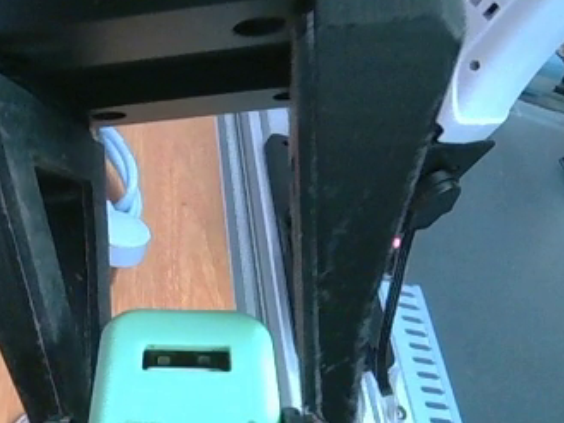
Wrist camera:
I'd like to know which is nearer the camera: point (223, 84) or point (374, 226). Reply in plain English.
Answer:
Between point (223, 84) and point (374, 226), the one more in the foreground is point (374, 226).
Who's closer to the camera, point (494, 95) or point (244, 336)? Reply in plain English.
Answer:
For point (494, 95) versus point (244, 336), closer to the camera is point (244, 336).
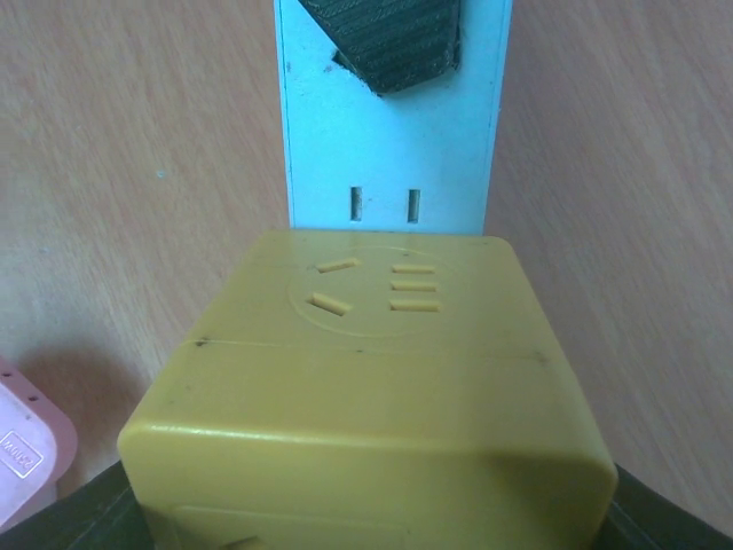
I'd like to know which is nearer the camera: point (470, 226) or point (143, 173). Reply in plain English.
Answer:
Between point (470, 226) and point (143, 173), the one more in the foreground is point (470, 226).
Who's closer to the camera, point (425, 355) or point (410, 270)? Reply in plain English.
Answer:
For point (425, 355) versus point (410, 270), closer to the camera is point (425, 355).
